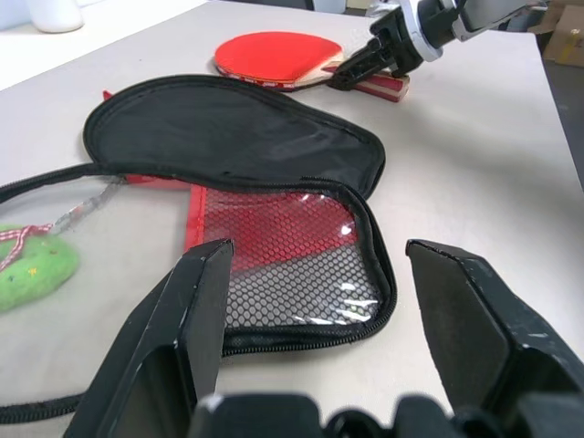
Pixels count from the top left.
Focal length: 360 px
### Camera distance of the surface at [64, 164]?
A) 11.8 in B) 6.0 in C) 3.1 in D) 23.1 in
A

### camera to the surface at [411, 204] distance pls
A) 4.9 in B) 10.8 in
B

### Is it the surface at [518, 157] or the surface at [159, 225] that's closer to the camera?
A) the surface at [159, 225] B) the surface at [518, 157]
A

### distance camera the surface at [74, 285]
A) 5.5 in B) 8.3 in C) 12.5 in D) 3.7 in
B

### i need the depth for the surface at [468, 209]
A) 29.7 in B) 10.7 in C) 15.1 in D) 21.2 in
B

